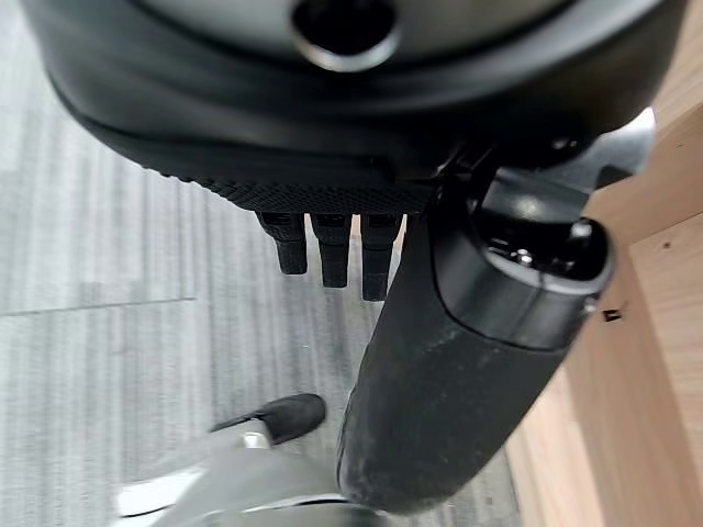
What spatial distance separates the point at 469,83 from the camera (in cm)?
4.4

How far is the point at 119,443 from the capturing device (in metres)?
0.510

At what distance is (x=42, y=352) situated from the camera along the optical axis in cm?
52.4

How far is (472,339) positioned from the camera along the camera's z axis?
5.9 cm

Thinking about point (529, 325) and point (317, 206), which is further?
point (317, 206)

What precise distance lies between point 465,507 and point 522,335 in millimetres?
666

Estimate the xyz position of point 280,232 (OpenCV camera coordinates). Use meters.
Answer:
(-0.036, -0.018, 0.139)

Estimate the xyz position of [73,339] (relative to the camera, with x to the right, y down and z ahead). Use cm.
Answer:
(-47.2, 10.1, 53.7)

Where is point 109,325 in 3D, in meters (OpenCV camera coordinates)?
(-0.425, 0.081, 0.553)

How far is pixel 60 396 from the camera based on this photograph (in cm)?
51.2

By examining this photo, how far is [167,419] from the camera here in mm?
531

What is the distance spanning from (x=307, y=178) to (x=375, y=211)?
26mm

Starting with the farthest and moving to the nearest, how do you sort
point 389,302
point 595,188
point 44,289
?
point 44,289, point 389,302, point 595,188

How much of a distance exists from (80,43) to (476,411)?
0.279ft

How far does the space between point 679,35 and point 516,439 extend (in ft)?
2.197

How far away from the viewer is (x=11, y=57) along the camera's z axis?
2.154ft

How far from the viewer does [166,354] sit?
55.7 cm

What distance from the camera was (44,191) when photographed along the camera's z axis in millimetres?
594

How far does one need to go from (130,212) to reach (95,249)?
86 millimetres

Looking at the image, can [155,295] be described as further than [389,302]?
Yes

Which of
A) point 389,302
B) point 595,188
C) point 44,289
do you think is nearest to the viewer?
point 595,188

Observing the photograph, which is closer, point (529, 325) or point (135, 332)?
point (529, 325)

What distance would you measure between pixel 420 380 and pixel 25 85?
98.0cm
